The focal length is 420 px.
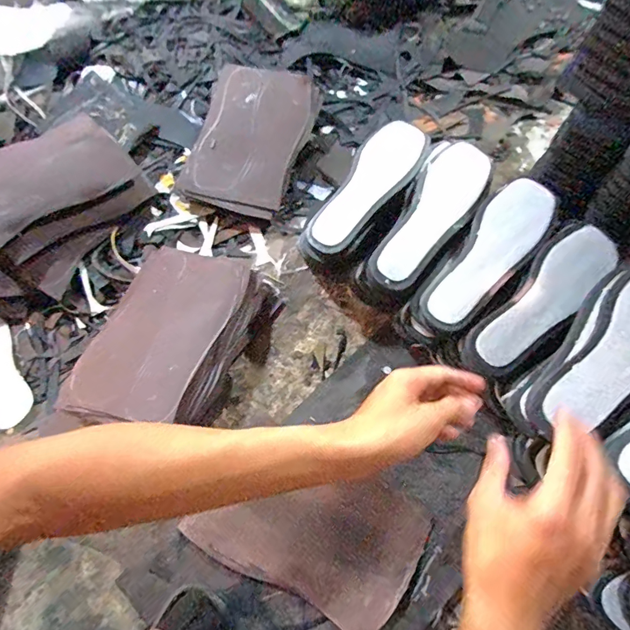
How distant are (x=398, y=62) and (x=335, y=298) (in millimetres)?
536

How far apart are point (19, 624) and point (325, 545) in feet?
1.19

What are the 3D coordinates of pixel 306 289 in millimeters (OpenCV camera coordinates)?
(-14, -40, 664)

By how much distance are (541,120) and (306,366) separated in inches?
25.09

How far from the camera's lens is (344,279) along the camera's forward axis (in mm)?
647

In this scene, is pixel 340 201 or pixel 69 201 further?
pixel 69 201

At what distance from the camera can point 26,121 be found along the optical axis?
2.751ft

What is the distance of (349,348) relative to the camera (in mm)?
628

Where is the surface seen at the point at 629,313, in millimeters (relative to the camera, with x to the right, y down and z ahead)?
(318, -1, 425)

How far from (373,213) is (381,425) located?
318mm

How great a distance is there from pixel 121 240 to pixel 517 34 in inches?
33.94

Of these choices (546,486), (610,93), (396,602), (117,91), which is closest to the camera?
(546,486)

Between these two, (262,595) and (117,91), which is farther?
(117,91)

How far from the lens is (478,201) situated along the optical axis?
560mm

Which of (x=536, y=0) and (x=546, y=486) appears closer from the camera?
(x=546, y=486)

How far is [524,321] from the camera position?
493mm

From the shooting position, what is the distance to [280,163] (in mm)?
736

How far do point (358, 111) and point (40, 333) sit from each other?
0.70 m

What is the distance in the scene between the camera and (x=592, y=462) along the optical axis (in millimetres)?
310

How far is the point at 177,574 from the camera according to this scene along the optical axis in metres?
0.50

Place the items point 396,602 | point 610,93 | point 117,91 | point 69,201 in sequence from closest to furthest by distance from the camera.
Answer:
point 396,602, point 610,93, point 69,201, point 117,91

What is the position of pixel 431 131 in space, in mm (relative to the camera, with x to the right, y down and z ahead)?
(214, -337, 772)

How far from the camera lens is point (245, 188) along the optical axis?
2.419ft
